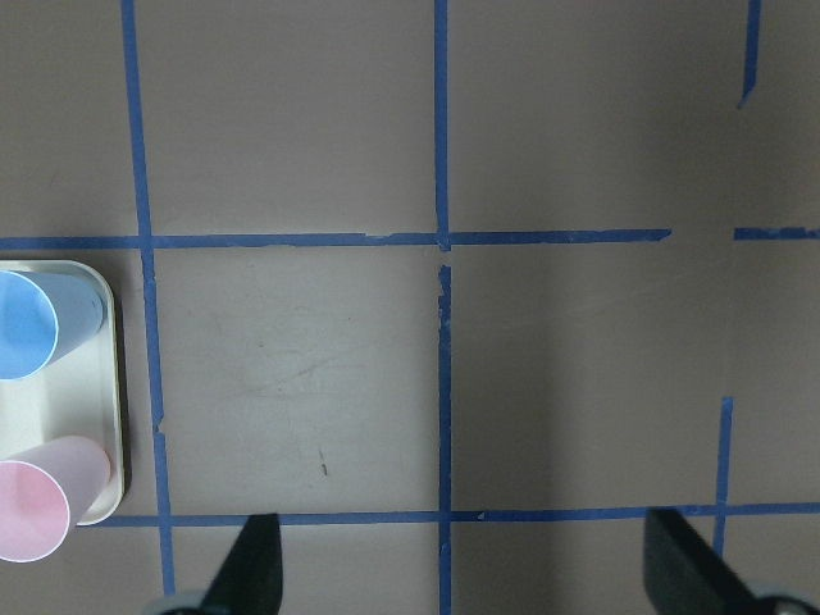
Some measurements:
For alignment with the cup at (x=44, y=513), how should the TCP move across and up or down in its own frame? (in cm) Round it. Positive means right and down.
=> [-31, 14]
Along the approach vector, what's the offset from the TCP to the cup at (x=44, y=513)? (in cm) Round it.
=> 29
